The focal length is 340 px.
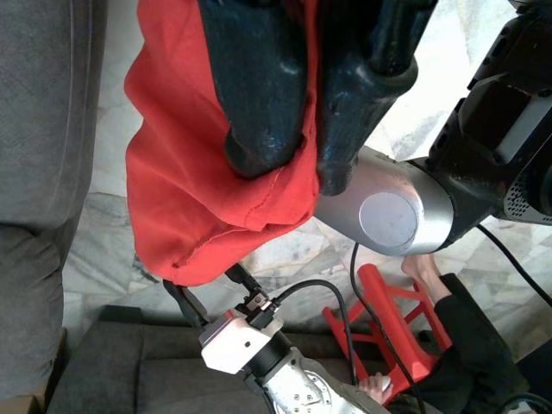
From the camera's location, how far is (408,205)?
0.980 feet

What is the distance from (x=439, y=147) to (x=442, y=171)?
0.023 metres

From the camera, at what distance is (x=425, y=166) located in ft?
1.055

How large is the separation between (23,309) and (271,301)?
0.377m

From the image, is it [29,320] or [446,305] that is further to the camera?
[446,305]

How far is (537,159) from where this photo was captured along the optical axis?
0.235 metres

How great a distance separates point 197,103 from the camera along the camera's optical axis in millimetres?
107

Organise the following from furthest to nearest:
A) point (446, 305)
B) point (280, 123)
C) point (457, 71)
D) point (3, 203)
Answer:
1. point (446, 305)
2. point (457, 71)
3. point (3, 203)
4. point (280, 123)

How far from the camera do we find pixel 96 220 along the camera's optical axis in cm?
100.8

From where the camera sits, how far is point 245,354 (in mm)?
292

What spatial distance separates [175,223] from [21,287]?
0.456 m

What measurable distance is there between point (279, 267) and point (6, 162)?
998 mm

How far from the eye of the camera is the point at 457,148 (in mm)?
288

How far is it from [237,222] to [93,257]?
1175mm

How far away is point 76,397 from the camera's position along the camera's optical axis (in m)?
0.950

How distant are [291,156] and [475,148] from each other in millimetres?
256

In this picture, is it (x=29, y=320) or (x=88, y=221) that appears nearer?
(x=29, y=320)

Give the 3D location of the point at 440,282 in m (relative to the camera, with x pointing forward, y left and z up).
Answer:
(1.176, -0.560, -0.270)

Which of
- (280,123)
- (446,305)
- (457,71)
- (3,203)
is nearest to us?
(280,123)

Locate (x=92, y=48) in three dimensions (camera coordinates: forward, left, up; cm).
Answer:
(45.1, 24.9, 20.8)

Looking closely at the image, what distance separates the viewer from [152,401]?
995 mm

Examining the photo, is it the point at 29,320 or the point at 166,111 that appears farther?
the point at 29,320

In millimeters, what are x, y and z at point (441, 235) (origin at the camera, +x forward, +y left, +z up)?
(309, -148, -28)
